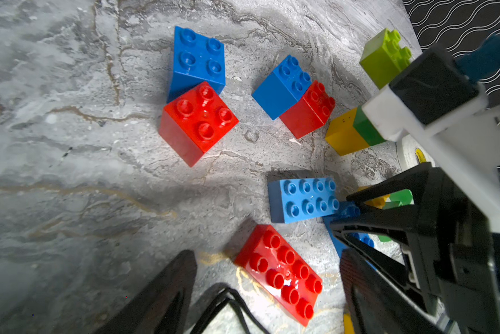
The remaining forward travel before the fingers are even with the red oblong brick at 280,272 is 2.2 cm.
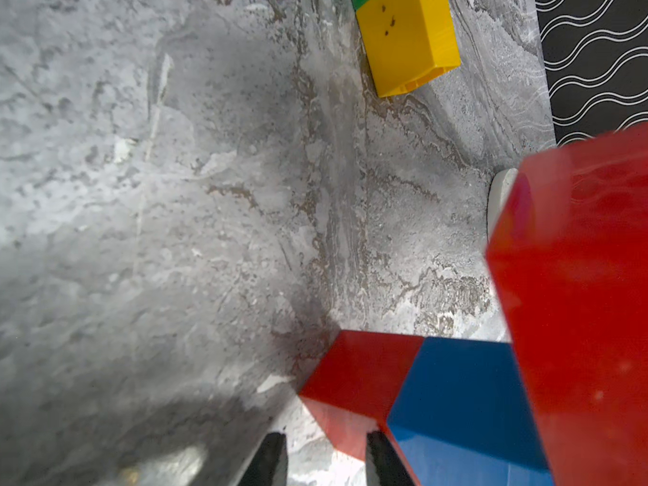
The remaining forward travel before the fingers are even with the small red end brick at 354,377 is 2.0 cm.
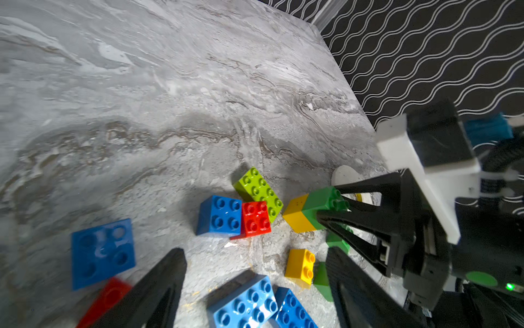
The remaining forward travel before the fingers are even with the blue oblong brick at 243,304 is 3.1 cm.
